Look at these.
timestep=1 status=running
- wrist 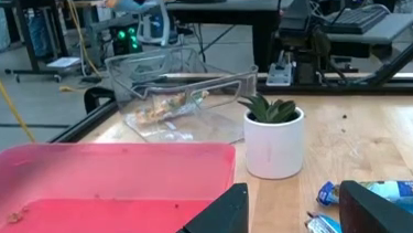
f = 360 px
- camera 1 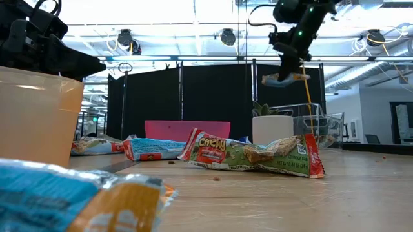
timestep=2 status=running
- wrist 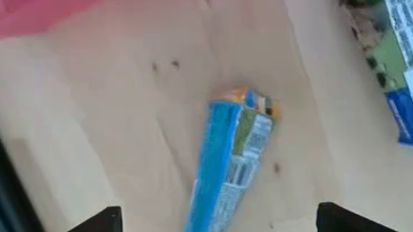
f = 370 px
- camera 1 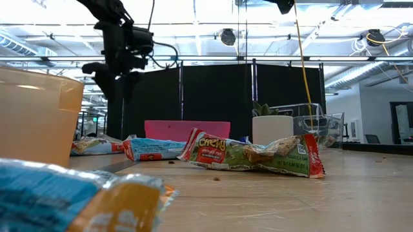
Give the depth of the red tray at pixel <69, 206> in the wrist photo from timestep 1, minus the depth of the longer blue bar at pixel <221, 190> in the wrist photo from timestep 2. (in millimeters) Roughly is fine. 191
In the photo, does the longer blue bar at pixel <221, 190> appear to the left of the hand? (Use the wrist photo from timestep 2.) no
